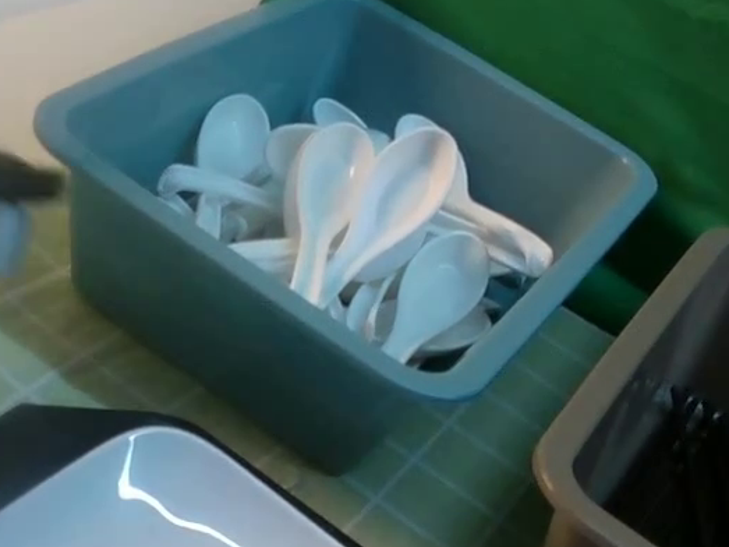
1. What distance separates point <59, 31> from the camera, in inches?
23 in
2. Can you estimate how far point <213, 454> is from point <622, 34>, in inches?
14 in
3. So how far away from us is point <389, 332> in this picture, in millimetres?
630 mm
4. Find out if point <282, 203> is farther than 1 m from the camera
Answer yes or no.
no
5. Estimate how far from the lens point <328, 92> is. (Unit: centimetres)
78 cm
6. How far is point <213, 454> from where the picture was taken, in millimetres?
517 mm
